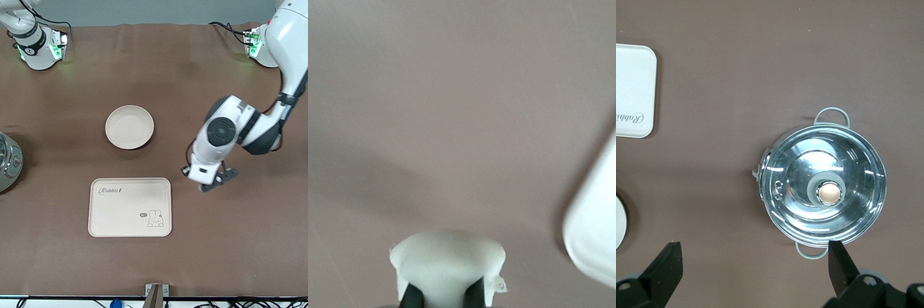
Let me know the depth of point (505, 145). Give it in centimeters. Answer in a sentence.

That's 25.4 cm.

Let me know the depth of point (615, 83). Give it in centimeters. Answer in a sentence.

That's 24.5 cm.

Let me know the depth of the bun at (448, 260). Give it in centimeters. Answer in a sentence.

That's 13.9 cm.

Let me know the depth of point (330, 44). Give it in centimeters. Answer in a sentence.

That's 24.4 cm.

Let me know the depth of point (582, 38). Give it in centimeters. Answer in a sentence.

That's 24.1 cm.

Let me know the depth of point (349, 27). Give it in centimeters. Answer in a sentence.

That's 24.2 cm.

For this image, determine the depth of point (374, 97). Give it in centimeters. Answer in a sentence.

Its depth is about 24.9 cm.

